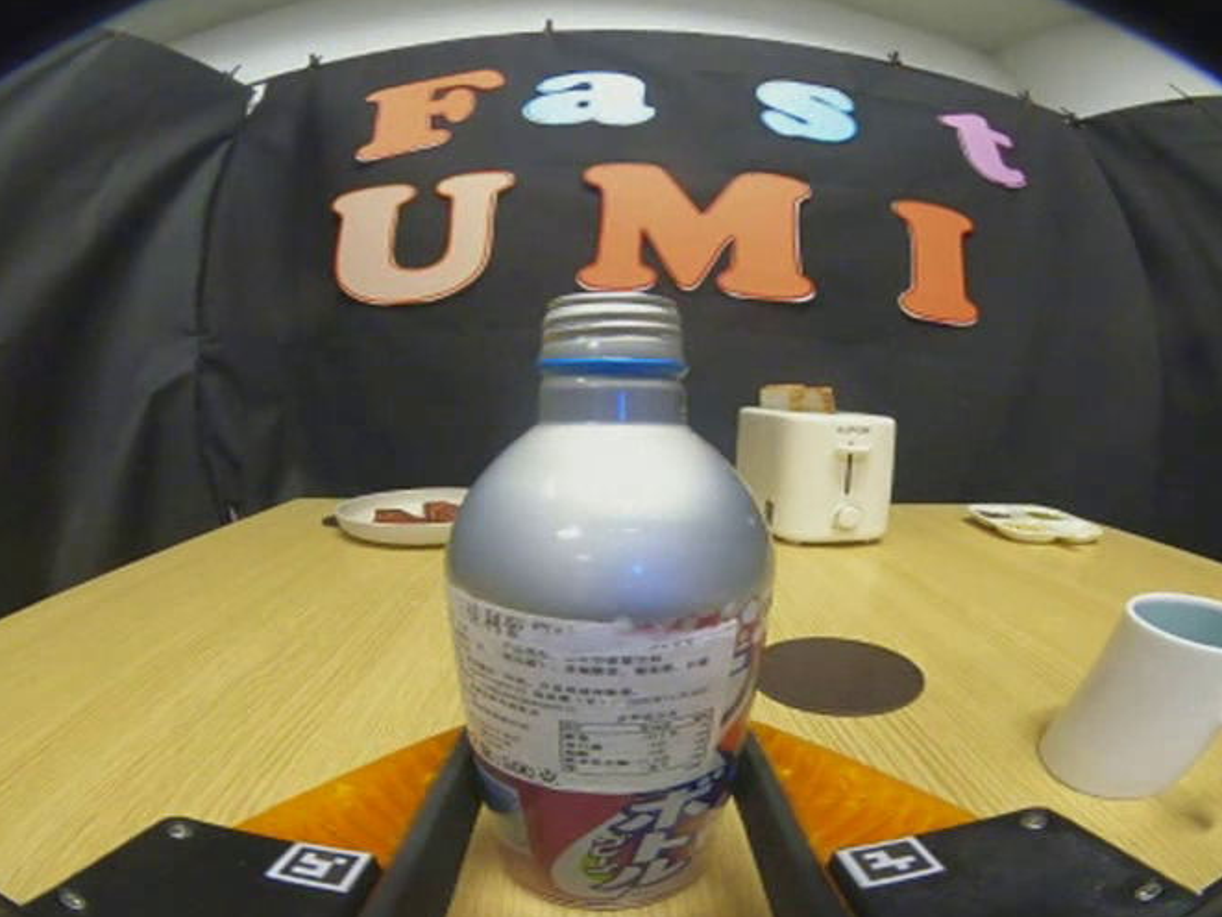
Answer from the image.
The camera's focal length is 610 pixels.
If the arm was aimed at the white toaster but stopped at the bottle at (x=611, y=538), on which side of its target did it miss, left or right?
Left
Turn the photo upside down with a half-turn. Is the bottle at (x=611, y=538) then to the left or right of the white toaster?
Right
Does the bottle at (x=611, y=538) fall short of being as close to the camera as the white toaster?
No
If this image were displayed normally, would the part of the plate at (x=413, y=529) show up on the left or right half?
Left
